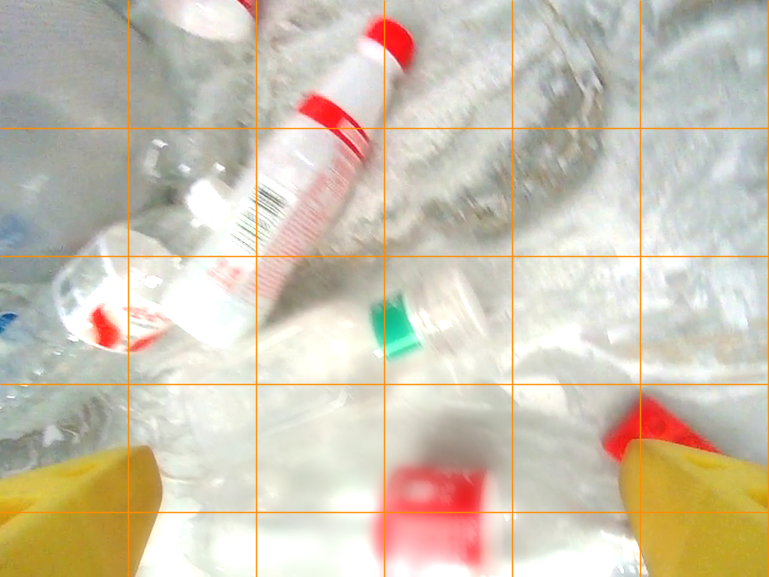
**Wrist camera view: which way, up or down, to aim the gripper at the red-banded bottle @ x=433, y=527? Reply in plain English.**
Should be down.

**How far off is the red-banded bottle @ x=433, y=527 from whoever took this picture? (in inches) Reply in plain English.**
Maybe 7.6 in.

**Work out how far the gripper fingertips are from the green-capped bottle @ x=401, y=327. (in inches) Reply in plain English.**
5.0 in from the fingertips.

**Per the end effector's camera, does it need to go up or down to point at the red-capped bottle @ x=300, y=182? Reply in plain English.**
Nudge it up.

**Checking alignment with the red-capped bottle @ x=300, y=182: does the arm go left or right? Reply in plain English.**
Hmm, left.

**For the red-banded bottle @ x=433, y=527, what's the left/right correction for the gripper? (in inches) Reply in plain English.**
It comes to 0.7 in right.

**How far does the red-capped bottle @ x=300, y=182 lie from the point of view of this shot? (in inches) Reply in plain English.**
That's 9.6 in.

